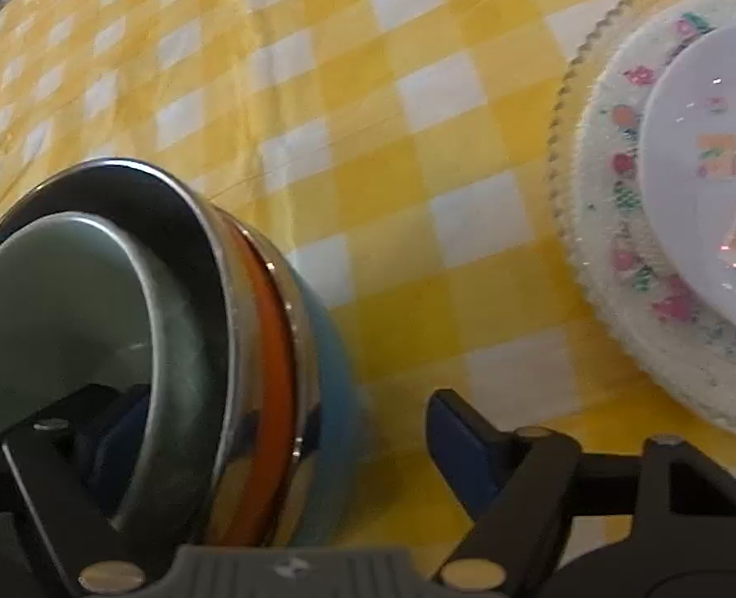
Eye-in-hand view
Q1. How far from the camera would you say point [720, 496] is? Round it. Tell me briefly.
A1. Roughly 7 centimeters from the viewpoint.

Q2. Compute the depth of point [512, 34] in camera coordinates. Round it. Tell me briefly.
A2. Maybe 21 centimeters.

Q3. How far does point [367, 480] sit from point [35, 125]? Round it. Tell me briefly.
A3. My estimate is 32 centimeters.

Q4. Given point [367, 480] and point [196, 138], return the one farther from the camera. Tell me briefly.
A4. point [196, 138]

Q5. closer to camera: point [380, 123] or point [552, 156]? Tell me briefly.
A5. Point [552, 156] is closer.

